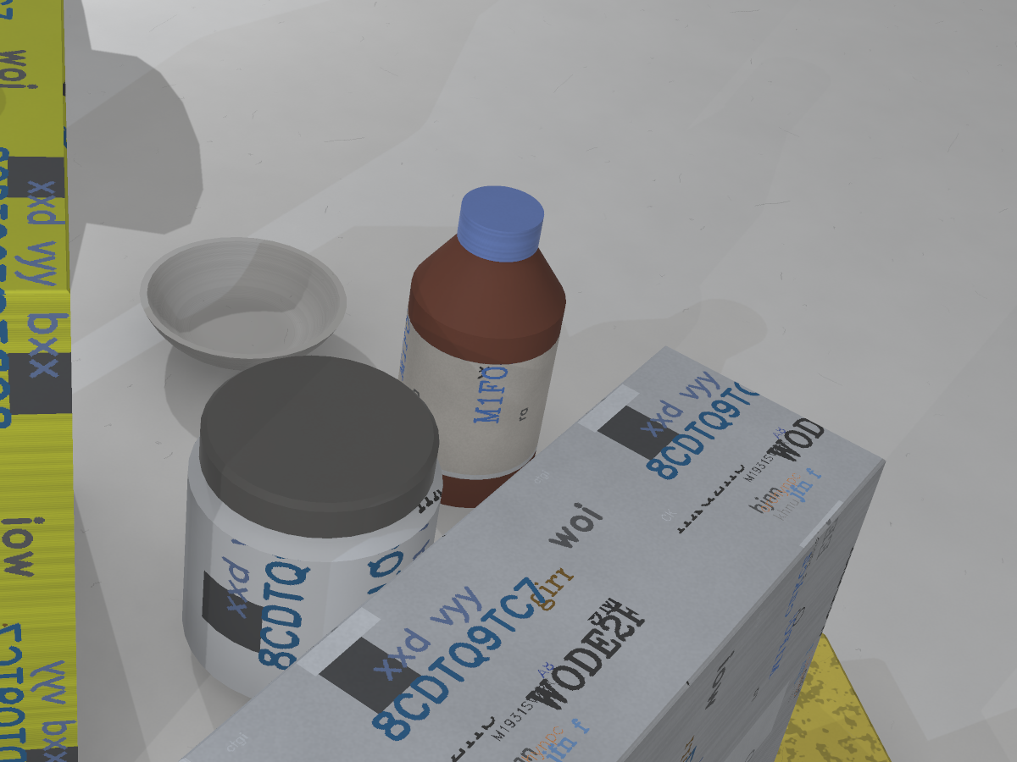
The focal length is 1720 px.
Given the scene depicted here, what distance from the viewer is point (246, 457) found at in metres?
0.533

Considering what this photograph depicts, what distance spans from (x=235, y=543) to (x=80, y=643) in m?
0.091

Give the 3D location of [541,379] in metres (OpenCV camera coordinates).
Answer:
(0.012, 0.000, 0.644)

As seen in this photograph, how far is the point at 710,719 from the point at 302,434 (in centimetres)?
22.7

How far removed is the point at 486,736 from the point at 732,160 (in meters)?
0.643

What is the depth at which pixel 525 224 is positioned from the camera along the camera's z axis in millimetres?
611

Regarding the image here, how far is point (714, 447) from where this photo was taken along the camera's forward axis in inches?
14.80

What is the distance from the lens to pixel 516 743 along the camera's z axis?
11.94 inches

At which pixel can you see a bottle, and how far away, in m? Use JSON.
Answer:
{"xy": [485, 341], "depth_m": 0.618}

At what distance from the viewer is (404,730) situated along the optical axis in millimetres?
302

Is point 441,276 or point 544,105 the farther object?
point 544,105

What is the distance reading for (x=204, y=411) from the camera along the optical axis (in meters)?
0.549

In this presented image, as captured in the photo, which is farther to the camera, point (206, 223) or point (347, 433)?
point (206, 223)

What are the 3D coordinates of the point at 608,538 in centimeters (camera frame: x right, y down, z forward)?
(2.0, 3.2, 34.8)

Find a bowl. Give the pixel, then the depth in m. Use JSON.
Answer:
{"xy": [242, 300], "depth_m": 0.745}

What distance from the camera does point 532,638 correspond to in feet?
1.062

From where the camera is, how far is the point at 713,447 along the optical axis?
1.233ft

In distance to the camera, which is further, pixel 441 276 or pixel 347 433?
pixel 441 276

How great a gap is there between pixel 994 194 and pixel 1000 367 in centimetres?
16.1
